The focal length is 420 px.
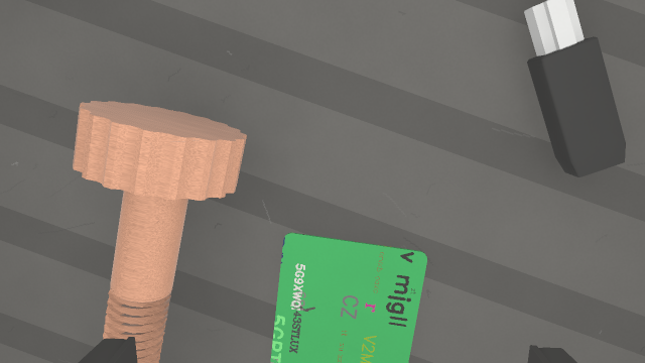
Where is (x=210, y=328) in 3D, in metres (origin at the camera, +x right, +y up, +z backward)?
(-0.045, -0.059, -0.169)

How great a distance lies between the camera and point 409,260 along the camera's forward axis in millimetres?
155

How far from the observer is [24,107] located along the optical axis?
15.7 centimetres

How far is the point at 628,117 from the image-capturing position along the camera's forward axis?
5.50 inches

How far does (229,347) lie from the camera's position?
6.70 inches

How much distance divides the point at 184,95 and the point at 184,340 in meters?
0.10

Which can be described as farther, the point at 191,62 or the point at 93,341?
the point at 93,341

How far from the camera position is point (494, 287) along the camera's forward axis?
156 millimetres

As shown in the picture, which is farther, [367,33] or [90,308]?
[90,308]

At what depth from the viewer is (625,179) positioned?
0.14 meters

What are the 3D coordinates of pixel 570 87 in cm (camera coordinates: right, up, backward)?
(7.6, 2.9, -12.8)

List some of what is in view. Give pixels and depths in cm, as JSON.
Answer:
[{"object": "card", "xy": [346, 301], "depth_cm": 16.1}, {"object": "plug", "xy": [573, 91], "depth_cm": 12.8}, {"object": "bolt", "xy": [150, 223], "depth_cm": 12.6}]

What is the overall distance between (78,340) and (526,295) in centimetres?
18.1

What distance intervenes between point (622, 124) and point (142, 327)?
0.566ft

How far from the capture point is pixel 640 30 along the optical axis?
0.440 feet

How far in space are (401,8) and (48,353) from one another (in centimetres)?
19.7

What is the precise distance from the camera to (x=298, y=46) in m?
0.14
